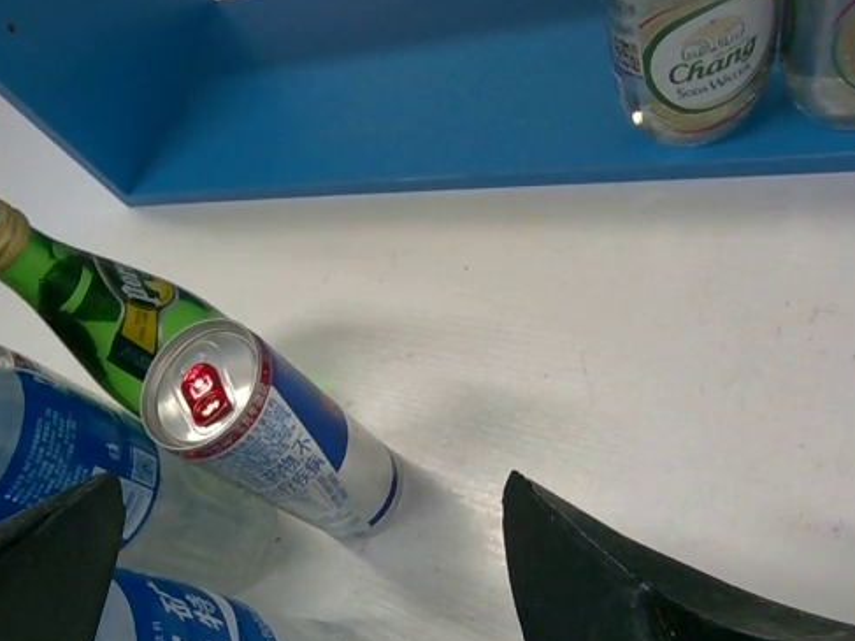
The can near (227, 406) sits 23.4 centimeters from the camera.
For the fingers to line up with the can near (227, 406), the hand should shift 3.1 centimeters to the left.
